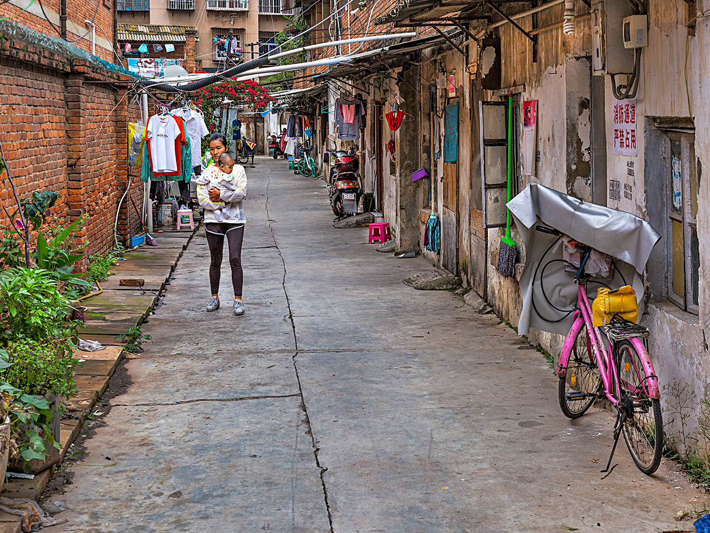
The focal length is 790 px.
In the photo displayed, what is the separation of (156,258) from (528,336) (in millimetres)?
6909

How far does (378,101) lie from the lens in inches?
647

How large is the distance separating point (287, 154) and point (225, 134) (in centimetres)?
1661

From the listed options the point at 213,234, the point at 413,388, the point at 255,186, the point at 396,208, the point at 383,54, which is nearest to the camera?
the point at 413,388

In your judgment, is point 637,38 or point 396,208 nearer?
point 637,38

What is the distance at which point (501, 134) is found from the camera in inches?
329

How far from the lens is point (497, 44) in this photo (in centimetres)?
870

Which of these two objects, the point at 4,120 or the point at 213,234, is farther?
the point at 213,234

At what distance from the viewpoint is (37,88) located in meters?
8.70

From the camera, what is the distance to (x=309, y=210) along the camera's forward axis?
21333mm

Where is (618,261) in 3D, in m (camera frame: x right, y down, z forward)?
(1.75, -0.04, 5.27)

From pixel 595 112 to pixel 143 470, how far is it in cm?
436

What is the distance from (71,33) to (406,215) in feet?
23.4

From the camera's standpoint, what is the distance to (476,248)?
976 cm

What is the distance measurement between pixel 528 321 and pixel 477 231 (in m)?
3.90

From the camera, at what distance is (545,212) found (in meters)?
5.47

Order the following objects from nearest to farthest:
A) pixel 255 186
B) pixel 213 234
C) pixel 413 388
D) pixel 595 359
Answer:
pixel 595 359, pixel 413 388, pixel 213 234, pixel 255 186

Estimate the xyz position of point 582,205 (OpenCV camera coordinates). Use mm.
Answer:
(1511, -406, 5261)

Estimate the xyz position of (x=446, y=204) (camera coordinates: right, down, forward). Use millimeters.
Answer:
(1339, -905, 11607)

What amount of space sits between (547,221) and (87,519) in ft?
11.3

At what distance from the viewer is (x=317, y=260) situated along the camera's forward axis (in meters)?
13.2

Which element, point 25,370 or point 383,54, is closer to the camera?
point 25,370

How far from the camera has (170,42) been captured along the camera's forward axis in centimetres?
4337
